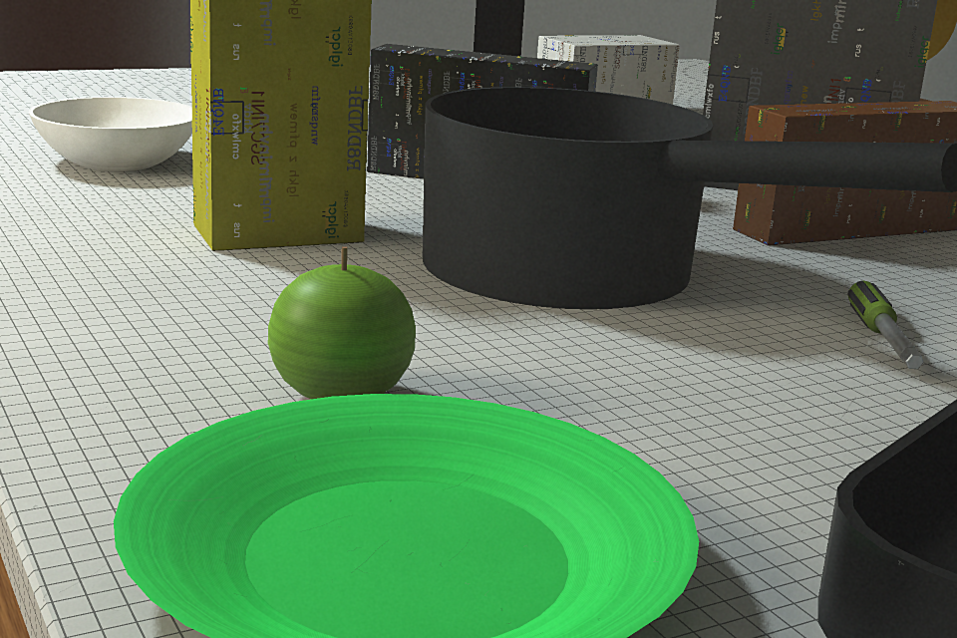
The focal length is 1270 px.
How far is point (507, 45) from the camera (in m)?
4.115
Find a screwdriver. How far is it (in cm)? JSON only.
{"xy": [882, 320], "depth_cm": 68.1}
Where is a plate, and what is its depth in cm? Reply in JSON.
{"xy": [404, 524], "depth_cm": 45.6}
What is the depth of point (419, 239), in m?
0.817
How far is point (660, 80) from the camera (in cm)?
126.5
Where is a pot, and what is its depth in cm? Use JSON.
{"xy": [607, 193], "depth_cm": 68.3}
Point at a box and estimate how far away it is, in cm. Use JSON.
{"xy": [844, 206], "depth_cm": 87.0}
